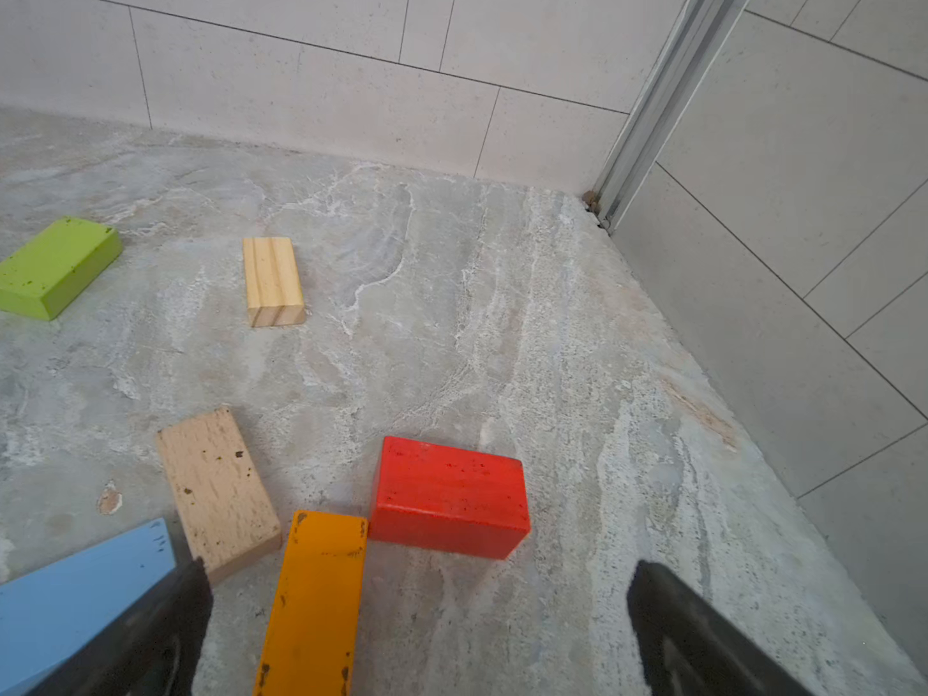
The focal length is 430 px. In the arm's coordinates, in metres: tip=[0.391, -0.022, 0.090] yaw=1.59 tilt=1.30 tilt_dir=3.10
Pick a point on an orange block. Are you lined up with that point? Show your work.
Orange block: at (313, 625)
Spot straight below the gripper: (367, 682)
Error right in the image ≈ -0.021 m
Error up in the image ≈ 0.011 m
Image right, in the arm's axes = (cos(yaw), sin(yaw)) = (cos(1.59), sin(1.59)) = (-0.019, 1.000)
Image up, in the arm's axes = (-sin(yaw), cos(yaw)) = (-1.000, -0.019)
Move = error right * image right + error up * image up = -0.021 * (-0.019, 1.000) + 0.011 * (-1.000, -0.019) = (-0.011, -0.021) m
Goal = tip + move = (0.391, -0.022) + (-0.011, -0.021) = (0.380, -0.043) m
Distance to move = sqrt((-0.011)^2 + (-0.021)^2) = 0.024 m
Lined up (within 0.02 m)? 0.024 >= 0.02, so no
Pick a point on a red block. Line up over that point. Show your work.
Red block: at (449, 495)
Spot straight below the gripper: (367, 682)
Error right in the image ≈ 0.024 m
Error up in the image ≈ 0.051 m
Image right, in the arm's axes = (cos(yaw), sin(yaw)) = (cos(1.59), sin(1.59)) = (-0.019, 1.000)
Image up, in the arm's axes = (-sin(yaw), cos(yaw)) = (-1.000, -0.019)
Move = error right * image right + error up * image up = 0.024 * (-0.019, 1.000) + 0.051 * (-1.000, -0.019) = (-0.051, 0.023) m
Goal = tip + move = (0.391, -0.022) + (-0.051, 0.023) = (0.340, 0.001) m
Distance to move = sqrt((-0.051)^2 + 0.023^2) = 0.056 m
Lined up already (within 0.02 m)? 0.056 >= 0.02, so no
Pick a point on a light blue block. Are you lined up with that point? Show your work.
Light blue block: at (11, 633)
Spot straight below the gripper: (367, 682)
Error right in the image ≈ -0.109 m
Error up in the image ≈ 0.006 m
Image right, in the arm's axes = (cos(yaw), sin(yaw)) = (cos(1.59), sin(1.59)) = (-0.019, 1.000)
Image up, in the arm's axes = (-sin(yaw), cos(yaw)) = (-1.000, -0.019)
Move = error right * image right + error up * image up = -0.109 * (-0.019, 1.000) + 0.006 * (-1.000, -0.019) = (-0.004, -0.109) m
Goal = tip + move = (0.391, -0.022) + (-0.004, -0.109) = (0.387, -0.131) m
Distance to move = sqrt((-0.004)^2 + (-0.109)^2) = 0.109 m
Lined up (within 0.02 m)? 0.109 >= 0.02, so no
